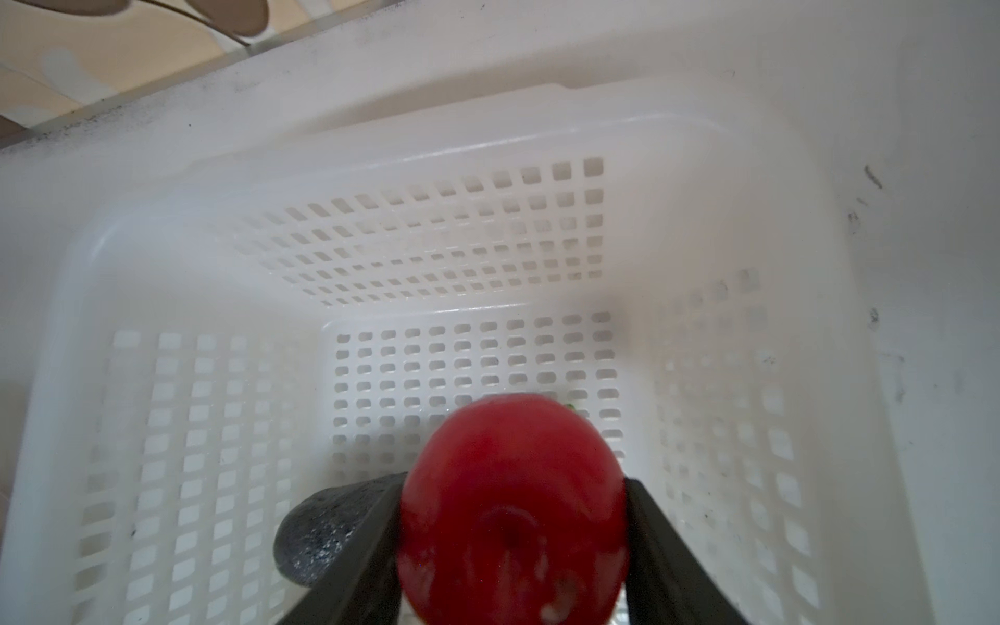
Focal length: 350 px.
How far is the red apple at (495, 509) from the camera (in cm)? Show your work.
True size ≈ 5.1 cm
Opposite edges: (401, 509), (625, 509)
Apparent size = 625 − 401 = 224 px
Distance = focal length × true size ÷ apparent size = 350 × 5.1 ÷ 224 = 8.0 cm
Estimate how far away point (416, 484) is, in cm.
8.1
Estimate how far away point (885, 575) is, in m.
0.074
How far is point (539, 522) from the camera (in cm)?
7.3
